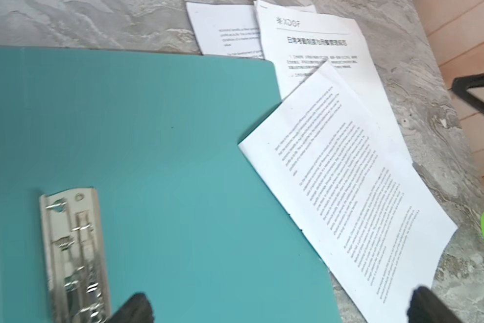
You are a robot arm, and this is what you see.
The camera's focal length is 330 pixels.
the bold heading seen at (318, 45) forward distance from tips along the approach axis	39.1 cm
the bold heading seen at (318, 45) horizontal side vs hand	right
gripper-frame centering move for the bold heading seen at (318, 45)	5.7 cm to the right and 3.5 cm down
